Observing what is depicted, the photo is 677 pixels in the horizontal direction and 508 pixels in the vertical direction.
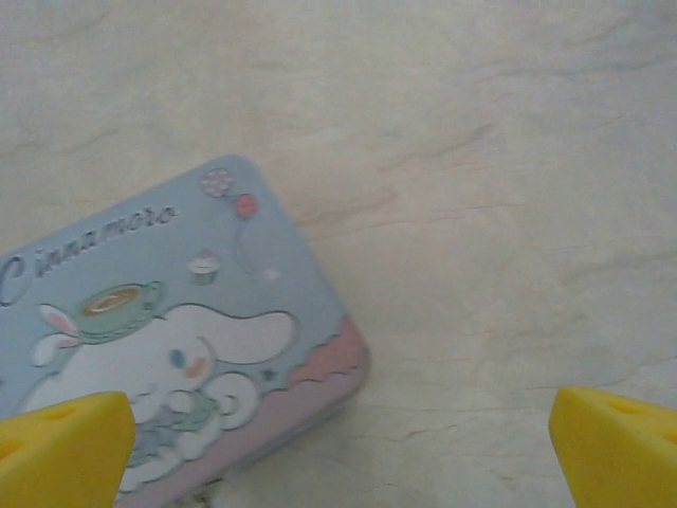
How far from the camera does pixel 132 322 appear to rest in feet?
0.557

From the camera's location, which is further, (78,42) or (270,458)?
(78,42)

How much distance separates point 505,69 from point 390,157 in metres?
0.133

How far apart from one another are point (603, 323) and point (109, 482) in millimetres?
258

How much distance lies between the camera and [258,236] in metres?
0.186

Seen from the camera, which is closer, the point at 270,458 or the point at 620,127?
the point at 270,458

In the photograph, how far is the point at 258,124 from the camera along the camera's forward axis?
1.029ft

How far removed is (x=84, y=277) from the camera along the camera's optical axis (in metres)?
0.178

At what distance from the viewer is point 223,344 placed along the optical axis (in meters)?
0.165

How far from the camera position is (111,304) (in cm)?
17.3

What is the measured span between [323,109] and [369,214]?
0.100m

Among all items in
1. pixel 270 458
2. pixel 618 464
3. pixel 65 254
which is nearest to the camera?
pixel 618 464

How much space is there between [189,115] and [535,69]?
0.914ft

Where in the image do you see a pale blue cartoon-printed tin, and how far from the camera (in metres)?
[159, 328], 0.168 metres

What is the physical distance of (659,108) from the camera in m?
0.314

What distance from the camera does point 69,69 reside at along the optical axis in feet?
1.126

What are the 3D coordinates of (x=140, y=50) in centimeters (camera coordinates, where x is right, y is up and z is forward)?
(-16.5, 17.5, 35.2)

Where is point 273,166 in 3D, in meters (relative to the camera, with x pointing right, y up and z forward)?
(-0.043, 0.063, 0.296)
